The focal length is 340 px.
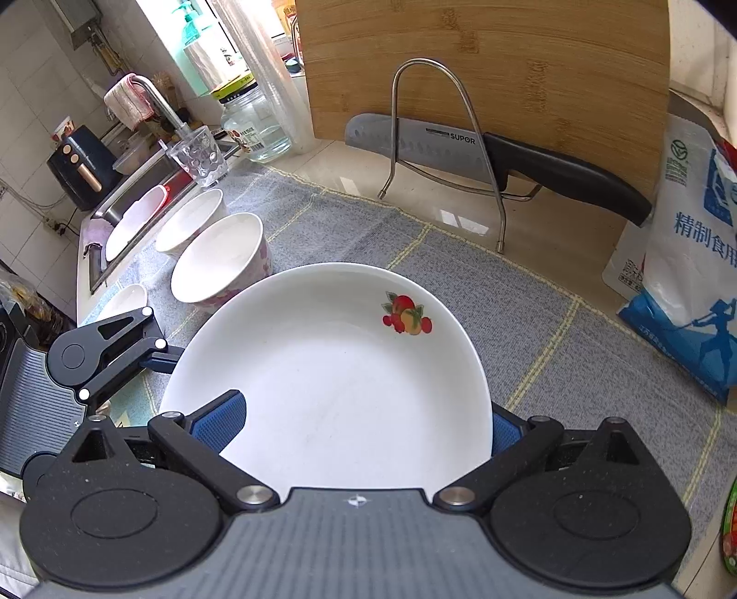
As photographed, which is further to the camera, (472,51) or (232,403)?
(472,51)

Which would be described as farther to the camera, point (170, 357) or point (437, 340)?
point (170, 357)

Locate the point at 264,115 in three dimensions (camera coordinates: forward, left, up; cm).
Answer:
(45.2, 14.1, 30.8)

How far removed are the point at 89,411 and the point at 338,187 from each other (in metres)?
0.348

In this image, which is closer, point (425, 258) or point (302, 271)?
point (302, 271)

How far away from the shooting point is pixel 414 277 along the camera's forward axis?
0.279 m

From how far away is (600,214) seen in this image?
9.72 inches

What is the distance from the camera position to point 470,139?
229mm

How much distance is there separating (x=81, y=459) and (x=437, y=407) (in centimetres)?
12.7

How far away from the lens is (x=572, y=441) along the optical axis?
0.255ft

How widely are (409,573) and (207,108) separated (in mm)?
1070

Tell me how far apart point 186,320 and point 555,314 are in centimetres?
36.1

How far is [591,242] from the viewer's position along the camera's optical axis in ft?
0.776

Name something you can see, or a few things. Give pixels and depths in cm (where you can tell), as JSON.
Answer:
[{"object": "knife", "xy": [560, 170], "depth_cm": 18.5}, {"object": "bamboo cutting board", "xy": [484, 68], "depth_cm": 19.3}, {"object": "wire rack", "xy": [394, 122]}, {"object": "glass", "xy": [197, 156]}, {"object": "salt bag", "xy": [692, 259]}, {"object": "mat", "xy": [322, 221], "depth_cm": 36.0}]

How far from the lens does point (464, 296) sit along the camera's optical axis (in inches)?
9.96

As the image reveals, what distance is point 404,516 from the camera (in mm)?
51

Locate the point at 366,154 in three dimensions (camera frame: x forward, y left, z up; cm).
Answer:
(42.2, -1.4, 21.4)

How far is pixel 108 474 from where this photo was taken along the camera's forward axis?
0.171 feet
